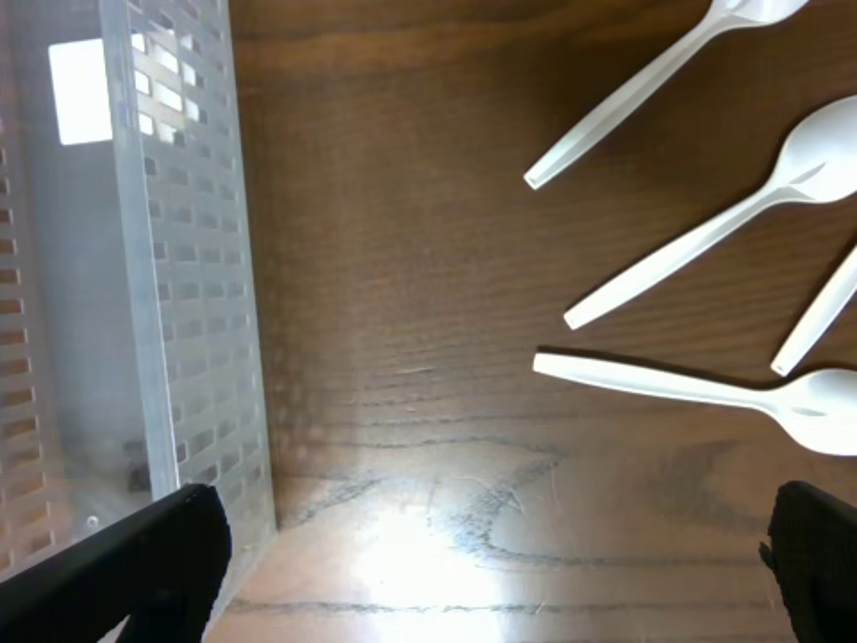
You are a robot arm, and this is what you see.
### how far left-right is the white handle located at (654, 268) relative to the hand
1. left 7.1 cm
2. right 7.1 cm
2. right 7.1 cm

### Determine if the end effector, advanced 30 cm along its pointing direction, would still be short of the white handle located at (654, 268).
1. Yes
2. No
2. No

